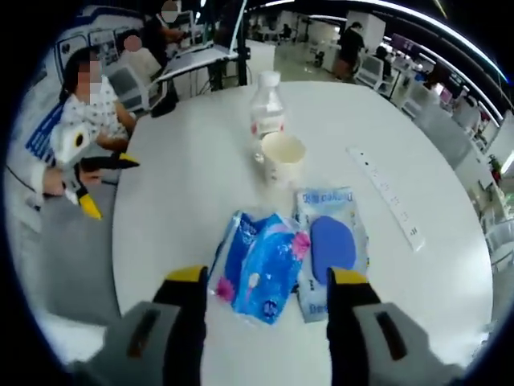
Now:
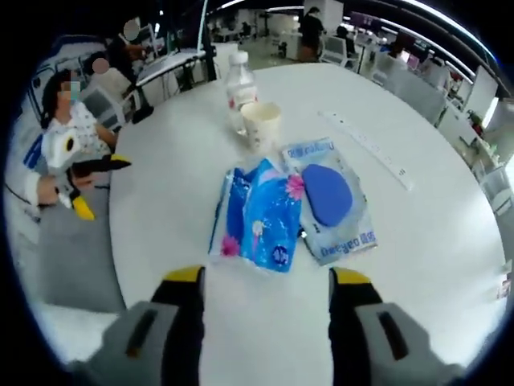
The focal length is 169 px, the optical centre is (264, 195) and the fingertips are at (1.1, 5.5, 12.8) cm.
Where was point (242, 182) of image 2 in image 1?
[248, 228]
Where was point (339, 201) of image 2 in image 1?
[341, 259]
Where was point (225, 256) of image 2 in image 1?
[219, 297]
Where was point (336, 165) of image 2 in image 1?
[349, 220]
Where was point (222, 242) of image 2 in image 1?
[218, 283]
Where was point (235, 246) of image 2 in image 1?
[230, 290]
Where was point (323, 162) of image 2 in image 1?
[336, 215]
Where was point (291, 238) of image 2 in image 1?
[284, 295]
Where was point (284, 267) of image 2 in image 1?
[271, 320]
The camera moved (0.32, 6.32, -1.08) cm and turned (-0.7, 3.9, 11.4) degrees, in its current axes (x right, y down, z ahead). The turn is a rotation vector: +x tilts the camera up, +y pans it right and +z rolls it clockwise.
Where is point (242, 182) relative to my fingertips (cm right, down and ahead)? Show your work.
Same point in image 1: (248, 228)
Lens distortion: small
Corrected for the turn = (248, 228) rotated by (0.7, -3.9, -11.4) degrees = (243, 230)
Disparity in y = 230 - 182 = 48 px
Pixels from centre = 230 - 195 = 35 px
Depth = (focal length * move down - pixels from centre * move ahead) / disparity = (169 * 6.32 - 35 * (-1.08)) / 48 = (1068.08 - (-37.8)) / 48 = 1105.88 / 48 = 23.0 cm
Right of the camera = (x - centre x) * depth / focal length = (242 - 264) * 23.0 / 169 = -3.0 cm
Down from the camera = (y - centre y) * depth / focal length = (182 - 195) * 23.0 / 169 = -1.8 cm
Offset = (right, down, depth) - fingertips = (-3.0, -1.8, 23.0) - (1.1, 5.5, 12.8) = (-4.1, -7.3, 10.2) cm
Between the fingers? no
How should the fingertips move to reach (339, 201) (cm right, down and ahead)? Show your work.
Same point in image 1: (341, 259)
Lens distortion: too large to triangulate
Estimated depth ≈ 23.9 cm
Right of the camera ≈ 11.3 cm
Down from the camera ≈ 1.0 cm
Offset = (right, down, depth) - fingertips = (11.3, 1.0, 23.9) - (1.1, 5.5, 12.8) = (10.2, -4.5, 11.1) cm
Between the fingers? no
